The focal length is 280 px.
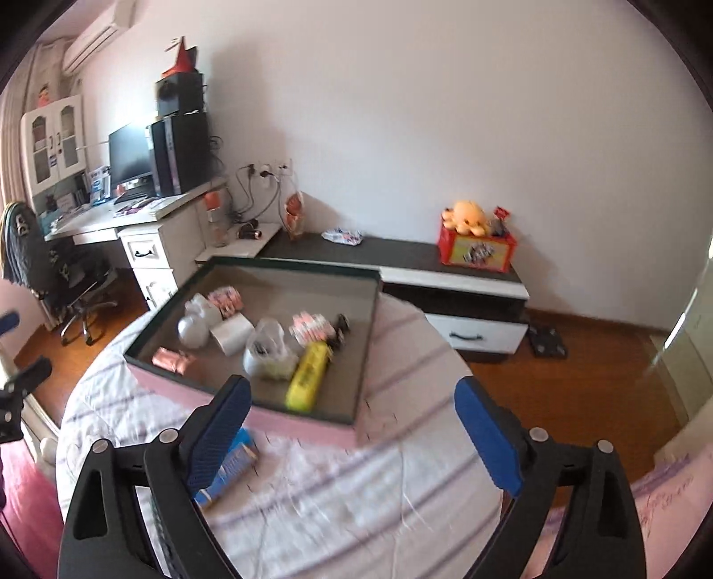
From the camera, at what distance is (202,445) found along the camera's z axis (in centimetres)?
6.6

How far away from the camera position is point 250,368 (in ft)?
0.882

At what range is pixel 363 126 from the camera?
1031 millimetres

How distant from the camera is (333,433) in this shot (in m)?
0.218

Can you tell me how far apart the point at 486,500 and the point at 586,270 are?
1717 millimetres

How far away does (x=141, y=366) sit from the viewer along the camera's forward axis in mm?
237

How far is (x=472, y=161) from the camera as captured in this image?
1.047 metres

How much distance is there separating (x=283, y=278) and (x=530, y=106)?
1.331 m

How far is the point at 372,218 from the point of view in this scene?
1299 millimetres

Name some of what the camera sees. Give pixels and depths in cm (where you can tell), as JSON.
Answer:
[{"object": "low cabinet", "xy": [445, 272], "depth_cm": 110.1}, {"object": "monitor", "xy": [129, 156]}, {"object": "office chair", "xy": [67, 272]}, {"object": "blue packet", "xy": [230, 468], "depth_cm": 19.7}, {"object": "white charger", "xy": [232, 332], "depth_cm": 32.2}, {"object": "yellow highlighter", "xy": [310, 377], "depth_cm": 27.7}]

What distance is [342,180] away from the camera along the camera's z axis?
47.33 inches

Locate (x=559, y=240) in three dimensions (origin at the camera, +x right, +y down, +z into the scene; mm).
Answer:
(1148, -356, 1160)

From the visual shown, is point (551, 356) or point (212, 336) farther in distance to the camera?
point (551, 356)

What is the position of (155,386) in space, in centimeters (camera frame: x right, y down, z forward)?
(-23.0, 9.6, 25.3)

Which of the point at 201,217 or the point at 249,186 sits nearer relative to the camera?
the point at 201,217

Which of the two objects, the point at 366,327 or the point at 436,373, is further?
the point at 366,327

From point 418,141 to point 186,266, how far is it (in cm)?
117.3

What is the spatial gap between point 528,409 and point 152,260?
1781 mm
